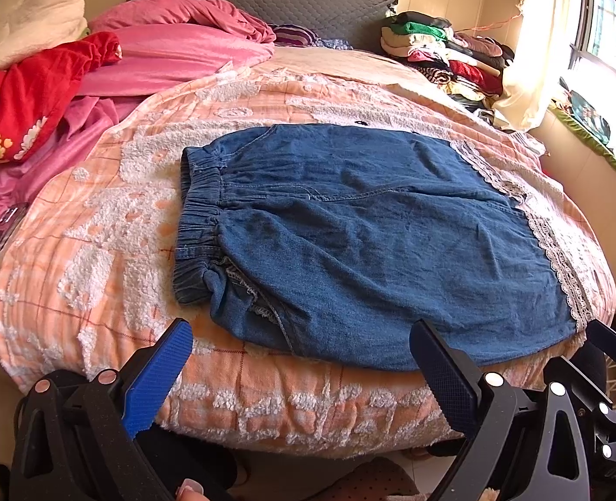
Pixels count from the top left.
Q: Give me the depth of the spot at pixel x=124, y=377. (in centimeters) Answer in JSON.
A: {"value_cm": 6.2}
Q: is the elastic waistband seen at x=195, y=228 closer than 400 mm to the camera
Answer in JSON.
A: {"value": true}
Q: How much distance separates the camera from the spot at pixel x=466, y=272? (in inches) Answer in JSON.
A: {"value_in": 9.3}
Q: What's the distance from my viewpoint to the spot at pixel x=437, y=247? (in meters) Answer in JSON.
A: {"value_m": 0.245}
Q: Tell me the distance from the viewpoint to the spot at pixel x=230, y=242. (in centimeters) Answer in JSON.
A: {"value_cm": 19.7}
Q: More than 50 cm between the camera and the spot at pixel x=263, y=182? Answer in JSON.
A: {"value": false}
